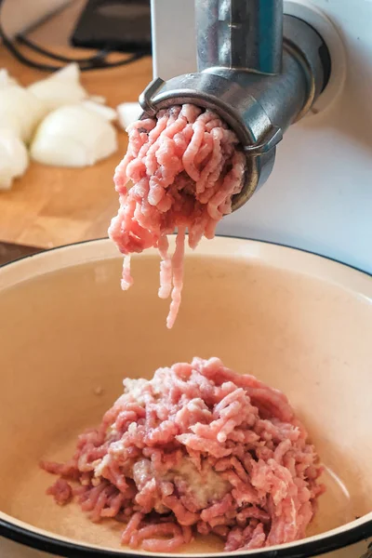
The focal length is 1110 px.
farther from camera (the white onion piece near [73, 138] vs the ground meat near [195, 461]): the white onion piece
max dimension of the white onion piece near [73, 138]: 0.062 metres
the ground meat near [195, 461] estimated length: 0.143 metres
